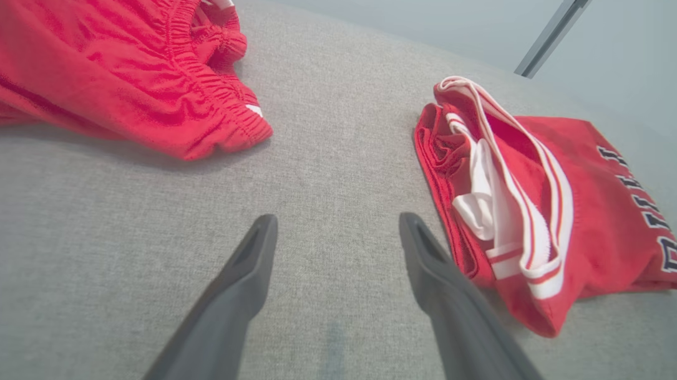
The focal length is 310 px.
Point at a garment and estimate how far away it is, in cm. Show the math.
Location: (568, 212)
Opposite edges: (465, 78), (591, 295)
Size in the image = √((591 − 465)² + (295 − 78)²) = 251 px
Real size ≈ 16.4 cm
Depth = focal length × real size / size in the image = 310 × 16.4 / 251 = 20.3 cm
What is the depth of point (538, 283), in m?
0.15
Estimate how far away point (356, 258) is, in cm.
17.3
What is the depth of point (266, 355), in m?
0.14
